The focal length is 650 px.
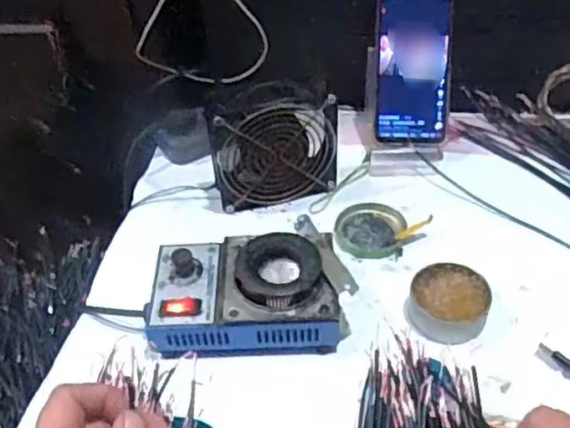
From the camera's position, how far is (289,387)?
503 millimetres

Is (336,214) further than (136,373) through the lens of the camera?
Yes

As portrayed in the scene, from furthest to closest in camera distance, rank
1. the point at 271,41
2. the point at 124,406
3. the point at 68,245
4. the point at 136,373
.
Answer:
the point at 68,245, the point at 271,41, the point at 136,373, the point at 124,406

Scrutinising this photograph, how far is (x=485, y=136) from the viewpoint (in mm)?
699

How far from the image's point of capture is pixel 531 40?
0.73 meters

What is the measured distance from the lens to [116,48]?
718 millimetres

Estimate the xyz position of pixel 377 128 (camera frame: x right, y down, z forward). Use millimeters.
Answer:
(97, -90, 678)

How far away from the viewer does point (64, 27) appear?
0.70m

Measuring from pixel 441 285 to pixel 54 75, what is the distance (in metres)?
0.49

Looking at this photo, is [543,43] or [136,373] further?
[543,43]

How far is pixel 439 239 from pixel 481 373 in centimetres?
14.4

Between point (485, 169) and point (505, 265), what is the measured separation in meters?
0.13

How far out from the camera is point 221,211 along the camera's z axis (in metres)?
0.64

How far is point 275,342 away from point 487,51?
43.9cm

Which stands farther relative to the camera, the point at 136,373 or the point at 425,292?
the point at 425,292

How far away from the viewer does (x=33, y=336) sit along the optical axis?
0.81m

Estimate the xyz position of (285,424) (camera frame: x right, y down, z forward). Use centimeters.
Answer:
(0.0, 15.6, 48.1)

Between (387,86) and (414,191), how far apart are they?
0.11m

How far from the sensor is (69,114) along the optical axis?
2.480 ft

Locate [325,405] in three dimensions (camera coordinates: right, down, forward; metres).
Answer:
(0.030, 0.145, 0.492)

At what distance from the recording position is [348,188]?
654 millimetres

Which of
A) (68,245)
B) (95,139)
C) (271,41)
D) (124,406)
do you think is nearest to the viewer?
(124,406)

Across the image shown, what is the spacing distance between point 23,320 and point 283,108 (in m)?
0.46
